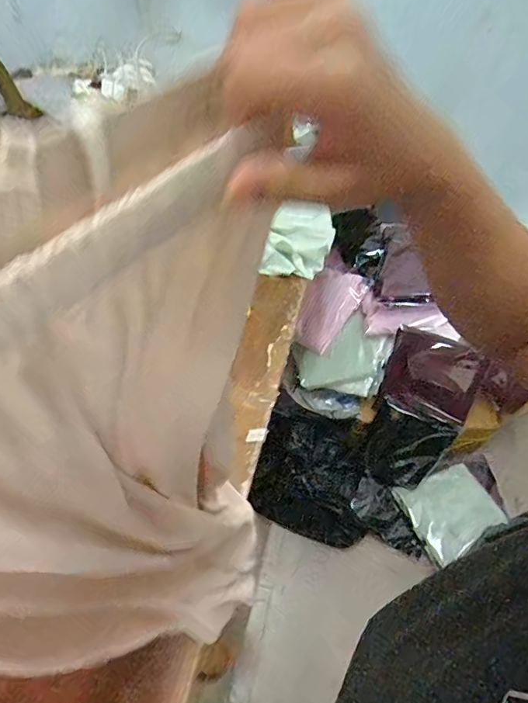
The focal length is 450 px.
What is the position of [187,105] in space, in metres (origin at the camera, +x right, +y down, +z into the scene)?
(-0.032, -0.104, 0.203)

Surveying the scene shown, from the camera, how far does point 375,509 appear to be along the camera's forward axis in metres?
1.369

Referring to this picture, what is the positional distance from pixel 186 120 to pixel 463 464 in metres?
1.485

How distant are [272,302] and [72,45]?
3.994ft

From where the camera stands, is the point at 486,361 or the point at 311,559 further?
the point at 311,559

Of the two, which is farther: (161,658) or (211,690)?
(211,690)

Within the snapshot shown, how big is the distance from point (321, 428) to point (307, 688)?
758 millimetres

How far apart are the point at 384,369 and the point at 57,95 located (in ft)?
4.049

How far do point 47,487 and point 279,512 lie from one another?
1.226m

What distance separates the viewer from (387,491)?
1382 mm

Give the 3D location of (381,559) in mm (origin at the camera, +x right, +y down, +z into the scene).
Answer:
(368, 649, 1336)

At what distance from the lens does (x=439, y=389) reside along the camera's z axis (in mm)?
1291

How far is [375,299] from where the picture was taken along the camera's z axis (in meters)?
1.318

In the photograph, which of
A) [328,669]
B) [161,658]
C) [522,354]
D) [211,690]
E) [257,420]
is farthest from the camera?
[328,669]

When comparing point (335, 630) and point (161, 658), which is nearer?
point (161, 658)

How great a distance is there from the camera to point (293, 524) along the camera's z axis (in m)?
1.365

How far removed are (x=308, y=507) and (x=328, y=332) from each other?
55.4 cm

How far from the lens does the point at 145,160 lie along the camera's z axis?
217mm

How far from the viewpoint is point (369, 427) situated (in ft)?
4.631

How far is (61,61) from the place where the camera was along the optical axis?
1607mm

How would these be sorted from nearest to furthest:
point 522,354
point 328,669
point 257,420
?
point 257,420, point 522,354, point 328,669

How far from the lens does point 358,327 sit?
4.429ft

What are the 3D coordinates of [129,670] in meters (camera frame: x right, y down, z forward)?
(-0.169, 0.403, 0.535)
